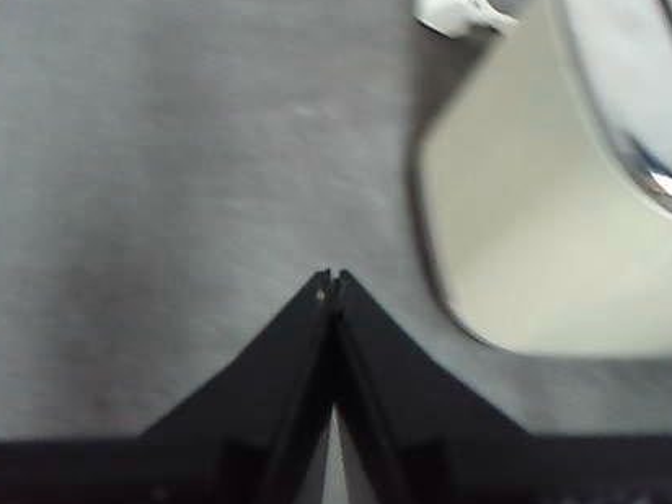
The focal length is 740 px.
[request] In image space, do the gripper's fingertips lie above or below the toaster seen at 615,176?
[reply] The gripper's fingertips appear below the toaster seen at 615,176 in the shot.
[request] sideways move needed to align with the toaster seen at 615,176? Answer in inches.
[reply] Roughly 4.1 inches right.
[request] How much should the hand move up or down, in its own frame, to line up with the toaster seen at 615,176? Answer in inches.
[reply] Go 1.5 inches down.
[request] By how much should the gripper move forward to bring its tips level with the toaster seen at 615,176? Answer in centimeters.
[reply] 15.2 centimeters more.
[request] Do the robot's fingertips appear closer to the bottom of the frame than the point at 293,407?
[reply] No.
